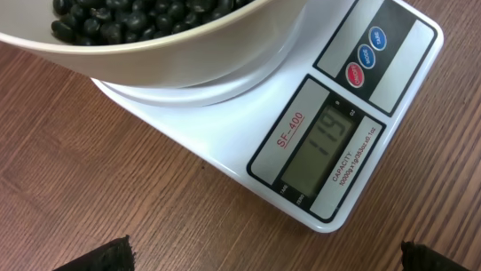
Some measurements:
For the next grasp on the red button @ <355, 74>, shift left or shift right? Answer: right
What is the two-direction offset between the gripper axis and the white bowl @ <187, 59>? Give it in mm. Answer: 28 mm left and 59 mm up
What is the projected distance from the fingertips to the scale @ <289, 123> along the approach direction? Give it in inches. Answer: 3.3 in
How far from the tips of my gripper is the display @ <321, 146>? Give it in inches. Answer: 3.3 in
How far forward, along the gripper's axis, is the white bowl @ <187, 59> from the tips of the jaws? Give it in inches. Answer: 1.2 in
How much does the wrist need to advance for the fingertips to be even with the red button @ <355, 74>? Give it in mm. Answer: 105 mm
